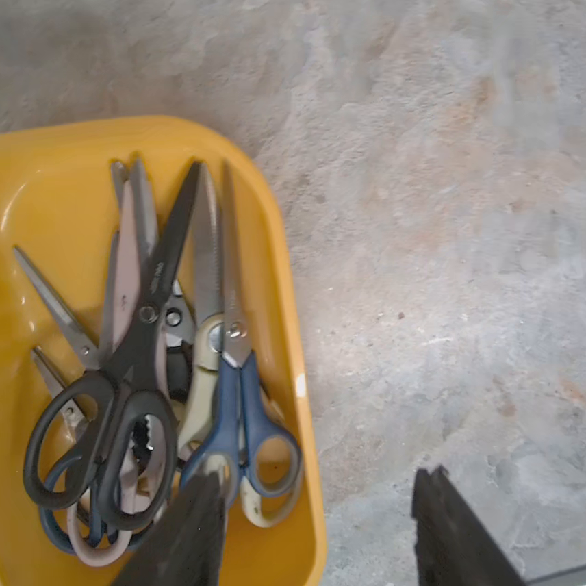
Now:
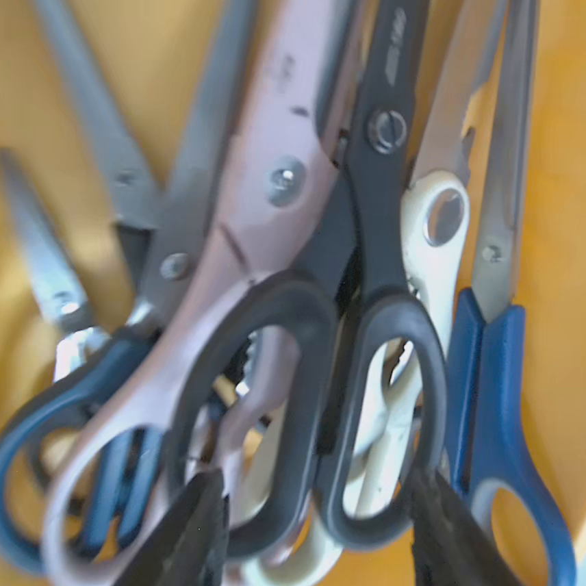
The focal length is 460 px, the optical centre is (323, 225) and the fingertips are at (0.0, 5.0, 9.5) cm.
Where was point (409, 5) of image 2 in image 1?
[165, 260]
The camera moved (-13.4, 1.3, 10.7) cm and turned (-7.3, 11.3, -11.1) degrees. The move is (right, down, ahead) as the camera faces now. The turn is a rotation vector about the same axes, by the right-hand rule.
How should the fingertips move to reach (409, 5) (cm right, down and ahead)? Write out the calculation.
In image 1: (165, 260)
Lens distortion: small
Corrected for the turn = (165, 260) rotated by (7.3, -11.3, 11.1) degrees = (56, 158)
Parallax in x = 56 - 409 = -353 px
Pixels from centre = 56 - 323 = -267 px
Depth = (focal length × move right - pixels from centre × move ahead) / parallax = (460 × (-13.4) - (-267) × 10.7) / (-353) = (-6164 - (-2856.9)) / (-353) = -3307.1 / (-353) = 9.4 cm
Right of the camera ≈ 1.7 cm
Down from the camera ≈ -4.2 cm
Offset = (right, down, depth) - fingertips = (1.7, -4.2, 9.4) - (0.0, 5.0, 9.5) = (1.7, -9.2, -0.1) cm
Would closing now pinch that exact spot? no
